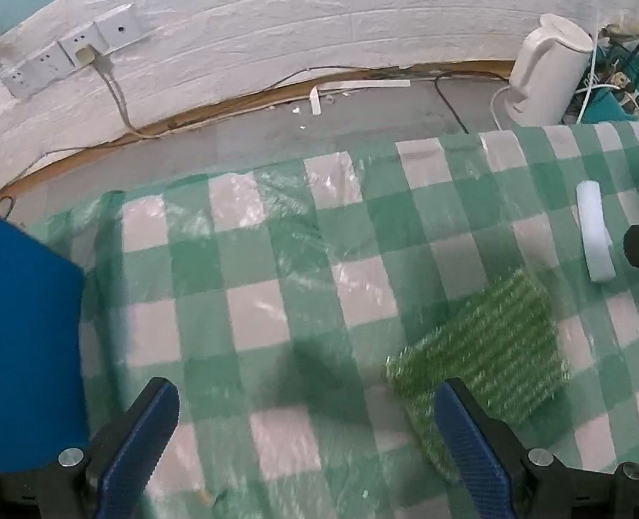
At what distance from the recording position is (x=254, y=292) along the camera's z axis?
0.197 meters

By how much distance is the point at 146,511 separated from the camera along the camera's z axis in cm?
14.0

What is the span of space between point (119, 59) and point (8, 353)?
664 mm

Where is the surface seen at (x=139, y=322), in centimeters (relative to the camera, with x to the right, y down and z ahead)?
(-9.9, 3.4, 18.3)

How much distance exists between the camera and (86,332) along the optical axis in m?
0.187

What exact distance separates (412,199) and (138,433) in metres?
0.186

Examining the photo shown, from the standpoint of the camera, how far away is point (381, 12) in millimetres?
593

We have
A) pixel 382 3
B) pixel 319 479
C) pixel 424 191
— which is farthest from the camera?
pixel 382 3

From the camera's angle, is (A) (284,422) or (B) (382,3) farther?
(B) (382,3)

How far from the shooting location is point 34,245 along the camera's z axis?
0.536 ft

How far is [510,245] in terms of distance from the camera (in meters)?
0.205

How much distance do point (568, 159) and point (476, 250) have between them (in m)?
0.110

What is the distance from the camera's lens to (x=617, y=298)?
191 mm

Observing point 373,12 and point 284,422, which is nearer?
point 284,422

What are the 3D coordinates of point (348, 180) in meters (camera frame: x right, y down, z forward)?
(0.017, -0.047, 0.213)

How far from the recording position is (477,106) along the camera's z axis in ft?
2.366

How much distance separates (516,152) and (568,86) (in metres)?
0.571
